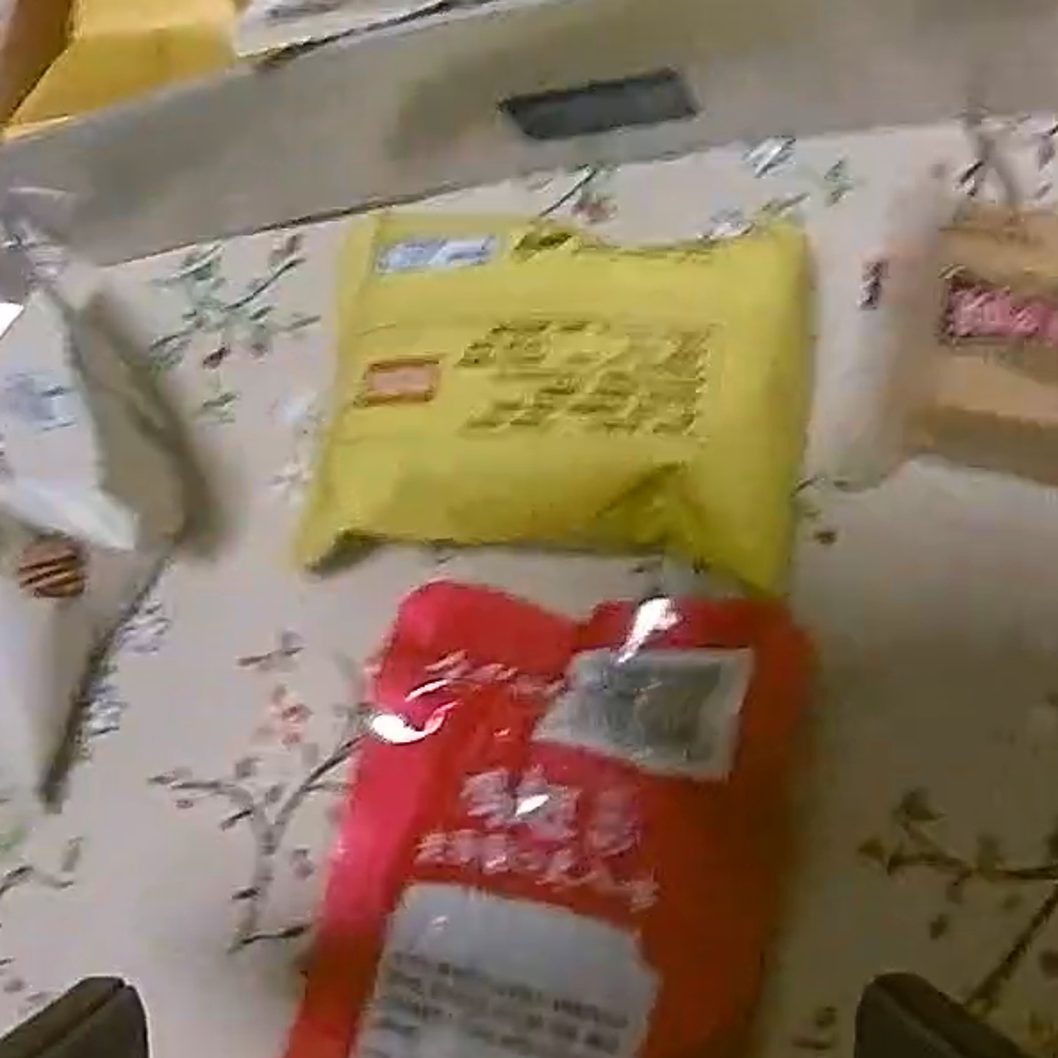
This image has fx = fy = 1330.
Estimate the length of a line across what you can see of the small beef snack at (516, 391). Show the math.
Actual size ≈ 7.3 cm
Endpoints: (335, 380), (805, 409)
Apparent size = √((805 - 335)² + (409 - 380)²) = 471 px
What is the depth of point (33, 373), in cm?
23.0
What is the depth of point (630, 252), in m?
0.187
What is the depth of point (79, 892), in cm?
23.2
